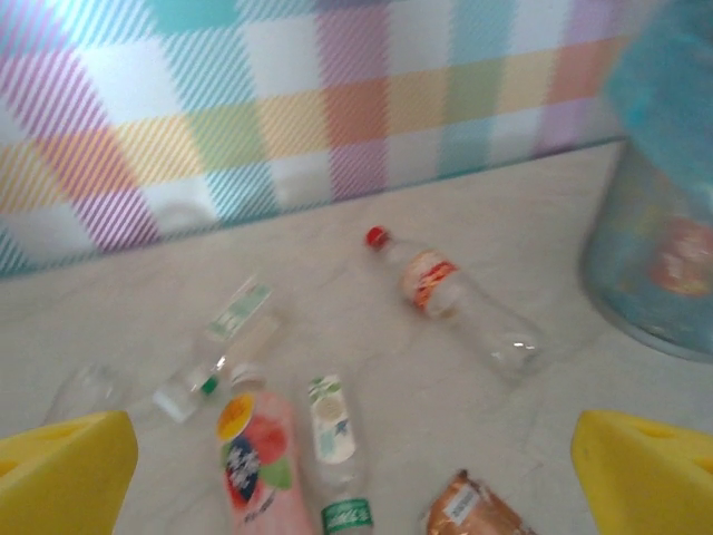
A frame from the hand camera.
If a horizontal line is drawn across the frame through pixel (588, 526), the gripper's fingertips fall above it.
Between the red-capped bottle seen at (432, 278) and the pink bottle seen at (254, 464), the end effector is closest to the pink bottle.
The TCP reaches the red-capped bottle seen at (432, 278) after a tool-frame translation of 89 mm right, 143 mm down and 350 mm forward.
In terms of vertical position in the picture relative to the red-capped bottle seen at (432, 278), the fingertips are further down.
